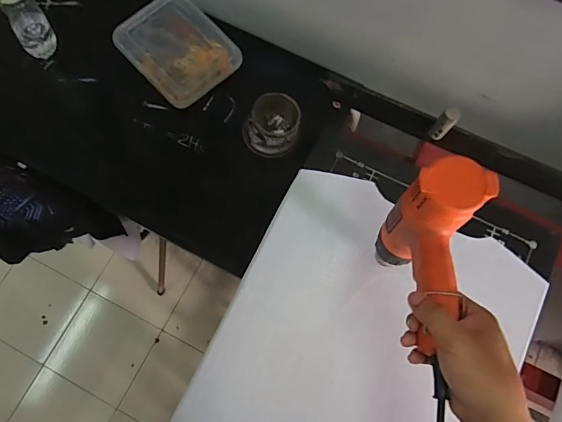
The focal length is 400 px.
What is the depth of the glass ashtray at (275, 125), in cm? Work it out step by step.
Edge pixels: (271, 92), (271, 157)
Physical span ≈ 11.7 cm
Span in the image = 157 - 92 = 65 px
Distance = focal length · physical span / span in the image = 400 · 11.7 / 65 = 72.0 cm
